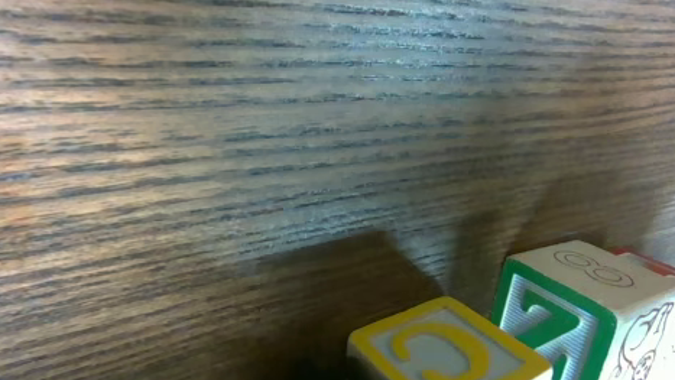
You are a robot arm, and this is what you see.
the spot at (390, 185) range from camera (centimetres) = 9.4
the spot at (656, 213) compared to the spot at (586, 88), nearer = spot at (586, 88)
Distance (the spot at (581, 285), the spot at (586, 88)) (centimetres) = 4.9
d(the spot at (656, 213), the spot at (107, 148)) (centimetres) = 17.3
the spot at (107, 148) depth (centimetres) = 6.4
sensor-to-spot at (628, 2) distance (centimetres) = 11.6
Euclidean distance the spot at (628, 2) to the spot at (390, 185) (centimetres) = 7.8
